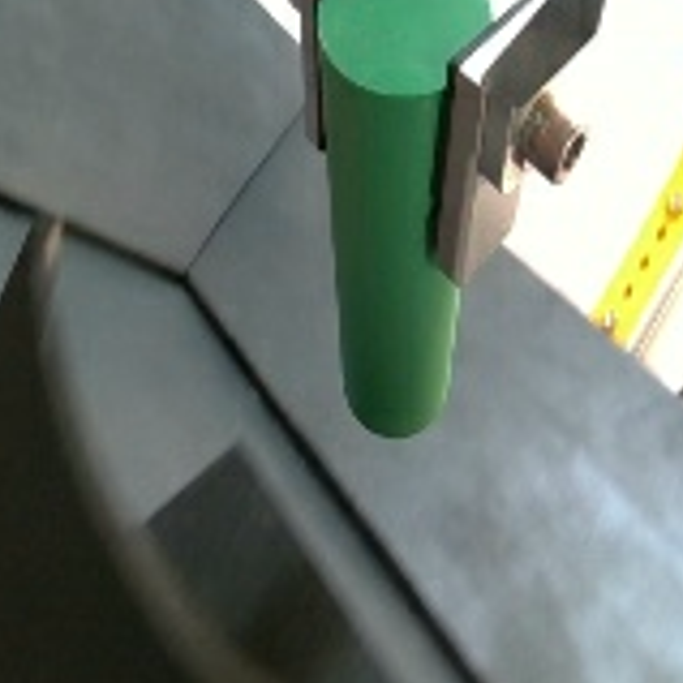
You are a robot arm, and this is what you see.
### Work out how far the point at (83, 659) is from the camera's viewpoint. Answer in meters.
It's 0.130 meters away.

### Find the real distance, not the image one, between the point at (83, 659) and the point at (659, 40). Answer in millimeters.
They're about 552 millimeters apart.

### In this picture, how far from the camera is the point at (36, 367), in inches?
Somewhere near 6.1 inches.

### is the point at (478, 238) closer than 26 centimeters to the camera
Yes.

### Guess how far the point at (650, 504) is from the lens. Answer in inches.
Close to 14.3 inches.

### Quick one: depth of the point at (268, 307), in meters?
It's 0.452 meters away.

